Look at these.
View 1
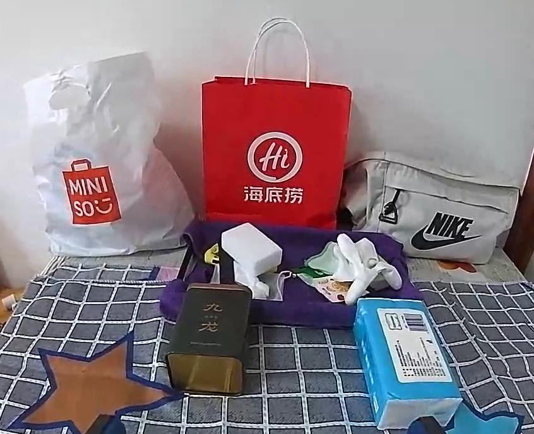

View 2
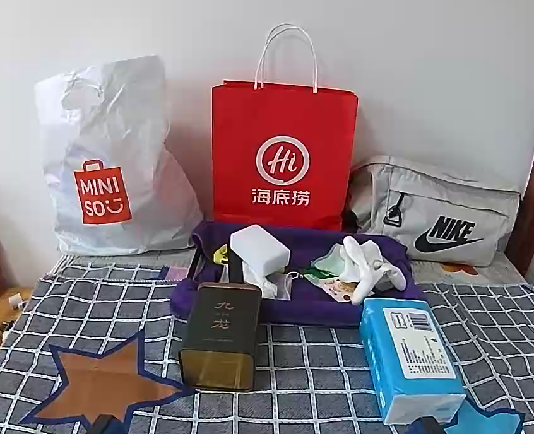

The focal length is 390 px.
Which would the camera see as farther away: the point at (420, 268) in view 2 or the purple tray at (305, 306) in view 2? point at (420, 268) in view 2
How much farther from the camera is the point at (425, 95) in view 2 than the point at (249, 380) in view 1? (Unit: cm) 30.6
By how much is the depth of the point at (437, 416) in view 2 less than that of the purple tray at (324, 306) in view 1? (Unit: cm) 12.0
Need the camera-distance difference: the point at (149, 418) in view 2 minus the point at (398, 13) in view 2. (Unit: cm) -29.4
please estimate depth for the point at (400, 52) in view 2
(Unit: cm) 67.0
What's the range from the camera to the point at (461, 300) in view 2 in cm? 58.0
